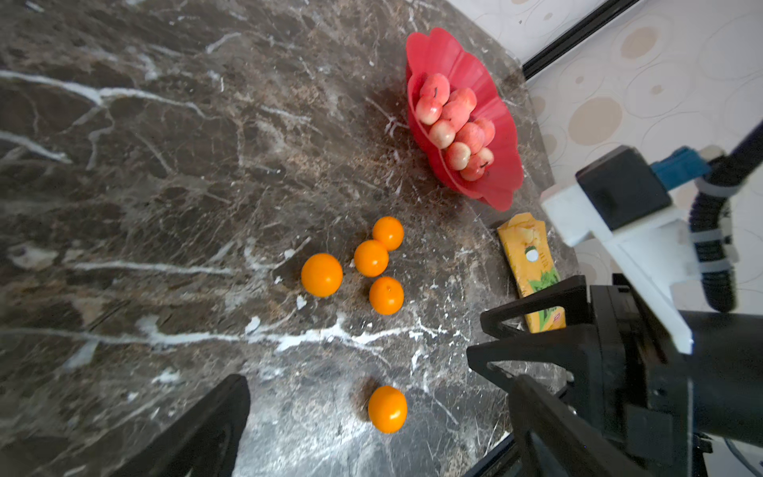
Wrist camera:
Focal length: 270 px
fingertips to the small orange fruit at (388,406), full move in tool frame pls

0.8 cm right, then 12.6 cm down, then 7.5 cm forward

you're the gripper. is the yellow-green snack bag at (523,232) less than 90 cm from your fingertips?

Yes

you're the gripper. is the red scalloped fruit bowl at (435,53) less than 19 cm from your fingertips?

No

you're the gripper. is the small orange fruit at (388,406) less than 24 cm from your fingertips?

Yes

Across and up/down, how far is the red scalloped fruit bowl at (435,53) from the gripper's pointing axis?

8.4 cm right, then 13.6 cm up

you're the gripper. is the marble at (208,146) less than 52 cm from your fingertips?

Yes

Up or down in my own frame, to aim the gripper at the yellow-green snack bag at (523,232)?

Down

